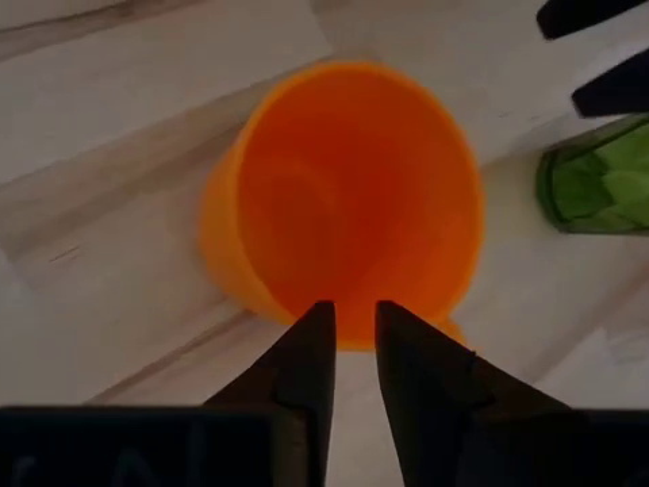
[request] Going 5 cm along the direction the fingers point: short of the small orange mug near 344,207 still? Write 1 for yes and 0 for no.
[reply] 1
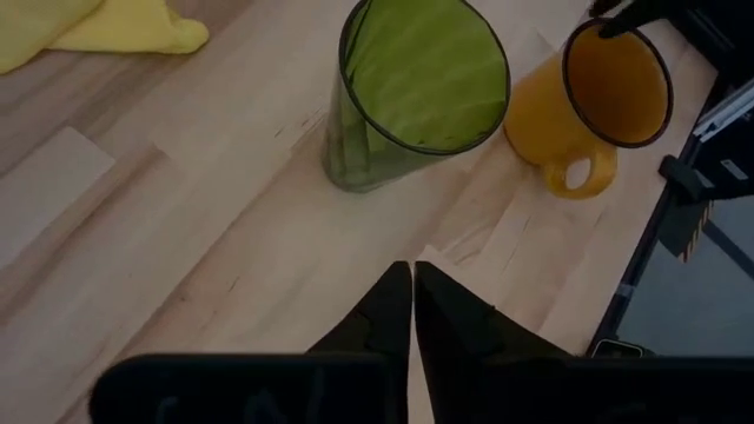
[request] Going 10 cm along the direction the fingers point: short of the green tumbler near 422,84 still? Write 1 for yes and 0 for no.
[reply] 1
